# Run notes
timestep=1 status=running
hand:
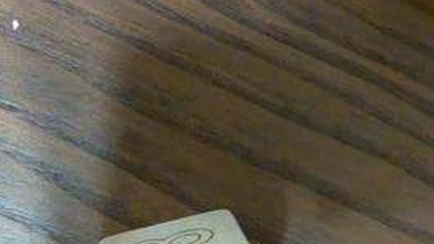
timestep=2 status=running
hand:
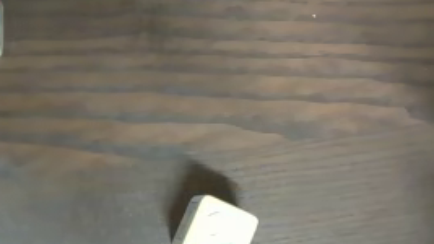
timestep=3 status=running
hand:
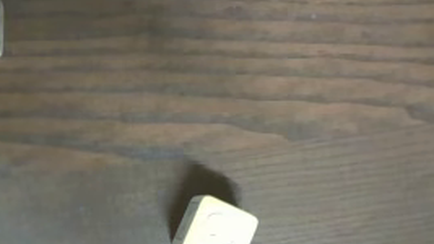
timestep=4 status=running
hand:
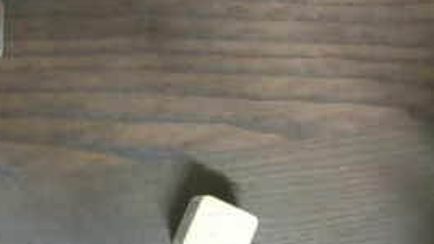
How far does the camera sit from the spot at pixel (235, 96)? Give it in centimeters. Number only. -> 30.0
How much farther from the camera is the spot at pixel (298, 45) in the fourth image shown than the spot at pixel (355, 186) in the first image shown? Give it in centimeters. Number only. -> 19.6
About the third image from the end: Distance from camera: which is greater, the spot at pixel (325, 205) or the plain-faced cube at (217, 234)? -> spot at pixel (325, 205)
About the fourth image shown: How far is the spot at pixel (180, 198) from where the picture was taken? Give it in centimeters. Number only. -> 28.4
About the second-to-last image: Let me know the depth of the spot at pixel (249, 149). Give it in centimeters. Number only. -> 29.6
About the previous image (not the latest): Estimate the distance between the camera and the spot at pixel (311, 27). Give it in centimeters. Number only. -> 31.7
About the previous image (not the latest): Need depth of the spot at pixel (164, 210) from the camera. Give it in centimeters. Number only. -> 27.9
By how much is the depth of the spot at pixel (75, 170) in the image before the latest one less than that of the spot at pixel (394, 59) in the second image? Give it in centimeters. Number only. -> 5.4
